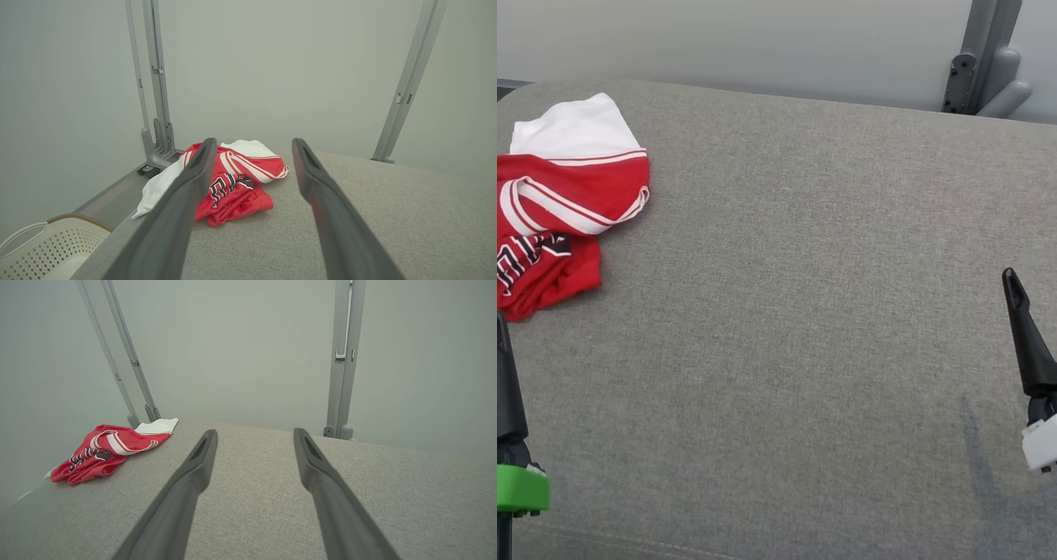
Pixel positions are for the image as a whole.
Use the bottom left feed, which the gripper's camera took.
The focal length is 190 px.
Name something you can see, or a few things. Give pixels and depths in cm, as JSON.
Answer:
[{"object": "garment", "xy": [104, 450], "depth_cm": 41.4}]

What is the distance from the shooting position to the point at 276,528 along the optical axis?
244 mm

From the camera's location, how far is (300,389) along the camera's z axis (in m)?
0.688

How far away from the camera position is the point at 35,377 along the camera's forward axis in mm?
684

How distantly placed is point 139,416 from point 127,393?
0.160m

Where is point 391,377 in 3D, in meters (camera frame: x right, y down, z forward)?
(0.419, -0.125, 0.557)

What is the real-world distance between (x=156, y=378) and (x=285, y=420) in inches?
28.84

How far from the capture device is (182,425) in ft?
1.871

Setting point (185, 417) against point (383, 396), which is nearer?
point (383, 396)

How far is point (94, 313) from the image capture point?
832 mm

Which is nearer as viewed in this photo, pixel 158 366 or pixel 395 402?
pixel 395 402

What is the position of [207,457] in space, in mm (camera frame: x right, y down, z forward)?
(-20, 18, 93)

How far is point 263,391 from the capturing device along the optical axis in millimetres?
762

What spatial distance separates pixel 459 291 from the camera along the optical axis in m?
0.412

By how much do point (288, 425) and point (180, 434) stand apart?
43.3cm

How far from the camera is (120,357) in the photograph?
0.967m

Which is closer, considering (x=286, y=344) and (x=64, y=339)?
(x=286, y=344)

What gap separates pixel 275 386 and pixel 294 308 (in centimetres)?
26.3
